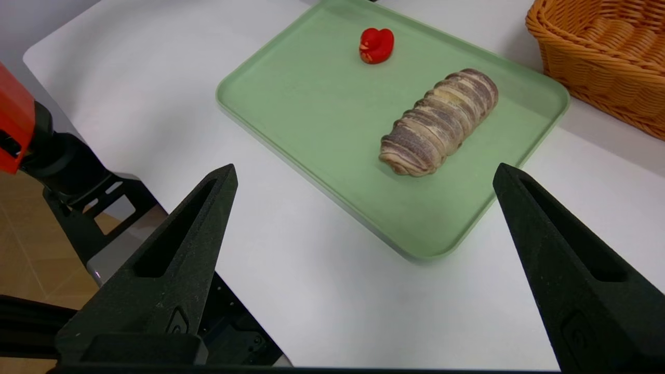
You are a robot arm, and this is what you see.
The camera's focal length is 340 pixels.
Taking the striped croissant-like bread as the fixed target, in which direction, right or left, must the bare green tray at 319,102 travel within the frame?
right
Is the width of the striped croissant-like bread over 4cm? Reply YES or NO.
YES
